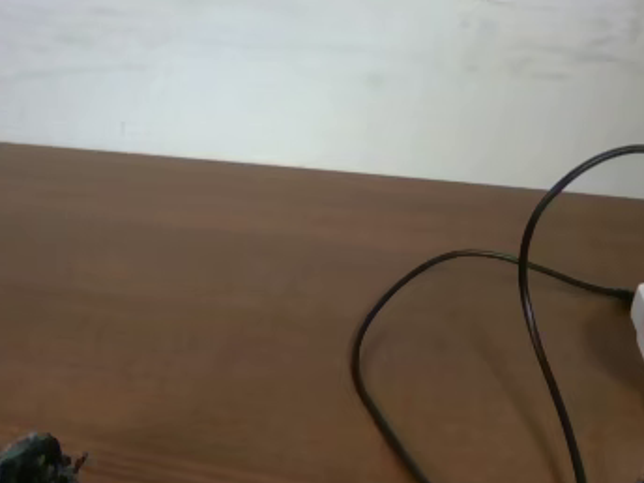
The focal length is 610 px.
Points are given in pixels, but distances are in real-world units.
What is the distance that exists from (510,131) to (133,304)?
15.00 inches

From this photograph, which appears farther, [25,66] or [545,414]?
[25,66]

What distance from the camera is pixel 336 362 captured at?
375 mm

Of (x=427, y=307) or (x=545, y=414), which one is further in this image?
(x=427, y=307)

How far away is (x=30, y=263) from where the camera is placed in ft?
1.581

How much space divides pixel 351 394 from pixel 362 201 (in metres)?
0.261

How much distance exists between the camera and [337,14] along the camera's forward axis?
1.864 feet

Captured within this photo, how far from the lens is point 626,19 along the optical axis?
517 millimetres

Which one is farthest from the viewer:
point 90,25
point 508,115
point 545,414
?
point 90,25

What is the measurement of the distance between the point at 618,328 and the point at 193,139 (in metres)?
0.457

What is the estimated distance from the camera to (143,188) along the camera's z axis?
1.974 ft

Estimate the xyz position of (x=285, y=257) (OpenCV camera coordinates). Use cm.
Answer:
(-2.8, 1.3, 48.6)

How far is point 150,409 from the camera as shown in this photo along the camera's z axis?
342 millimetres

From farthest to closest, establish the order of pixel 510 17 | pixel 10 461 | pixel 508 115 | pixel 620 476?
pixel 508 115 → pixel 510 17 → pixel 620 476 → pixel 10 461

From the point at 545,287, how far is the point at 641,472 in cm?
17.1

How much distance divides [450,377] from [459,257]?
0.146 metres

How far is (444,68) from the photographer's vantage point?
1.872 feet

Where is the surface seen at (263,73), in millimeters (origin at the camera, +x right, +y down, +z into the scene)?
(-57, -166, 609)

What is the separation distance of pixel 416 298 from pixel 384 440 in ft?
0.448

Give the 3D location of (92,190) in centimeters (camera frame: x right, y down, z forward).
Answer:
(-21.8, -4.9, 59.7)

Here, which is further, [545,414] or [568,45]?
[568,45]

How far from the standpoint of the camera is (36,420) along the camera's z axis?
0.337 meters

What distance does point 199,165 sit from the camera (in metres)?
0.650
